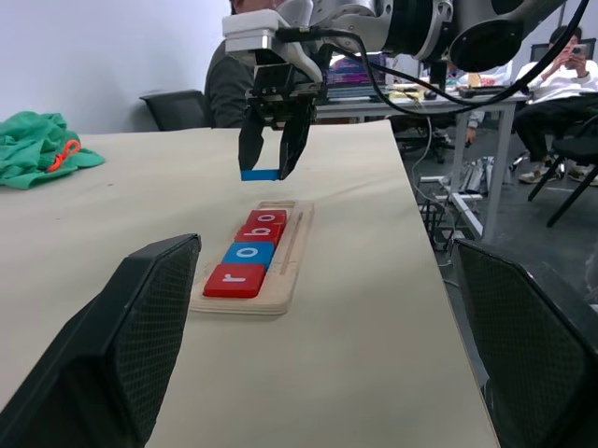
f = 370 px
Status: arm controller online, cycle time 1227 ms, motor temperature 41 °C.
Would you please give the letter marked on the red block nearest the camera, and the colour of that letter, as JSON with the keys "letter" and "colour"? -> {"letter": "r", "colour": "white"}
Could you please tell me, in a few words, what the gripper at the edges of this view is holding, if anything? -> Nothing; it's open and empty.
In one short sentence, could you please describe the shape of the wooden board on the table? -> The wooden board is a long, flat rectangle with rounded corners.
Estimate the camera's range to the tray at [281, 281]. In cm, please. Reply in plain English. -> The estimated depth of the tray at [281, 281] from the camera is 21.6 centimeters.
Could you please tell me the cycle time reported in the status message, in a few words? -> 1227 ms
